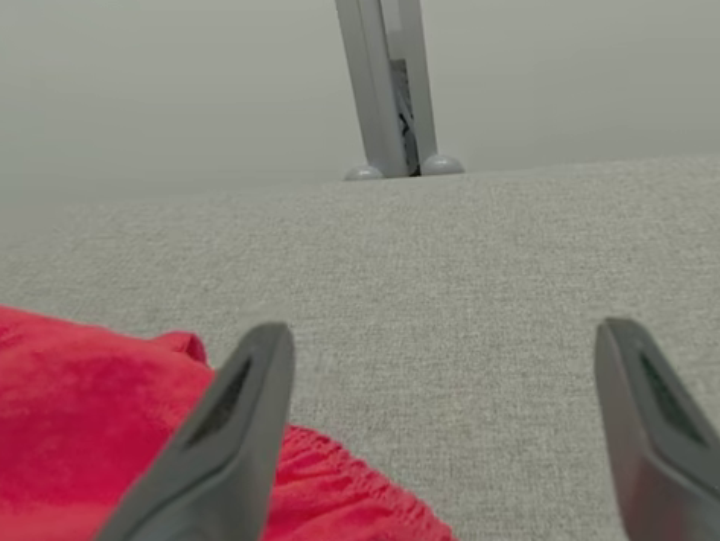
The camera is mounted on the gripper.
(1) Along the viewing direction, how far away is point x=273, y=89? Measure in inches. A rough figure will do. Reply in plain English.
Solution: Point x=273, y=89 lies at roughly 24 in from the camera.
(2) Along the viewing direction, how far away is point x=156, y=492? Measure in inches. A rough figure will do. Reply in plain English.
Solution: Point x=156, y=492 lies at roughly 3 in from the camera.
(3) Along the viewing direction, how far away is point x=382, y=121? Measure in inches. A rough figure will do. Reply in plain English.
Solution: Point x=382, y=121 lies at roughly 24 in from the camera.
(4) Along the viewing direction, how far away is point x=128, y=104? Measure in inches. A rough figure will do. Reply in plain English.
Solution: Point x=128, y=104 lies at roughly 25 in from the camera.
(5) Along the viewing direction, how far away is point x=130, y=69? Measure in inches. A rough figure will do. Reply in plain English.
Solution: Point x=130, y=69 lies at roughly 24 in from the camera.
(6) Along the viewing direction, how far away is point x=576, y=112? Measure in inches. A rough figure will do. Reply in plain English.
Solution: Point x=576, y=112 lies at roughly 23 in from the camera.
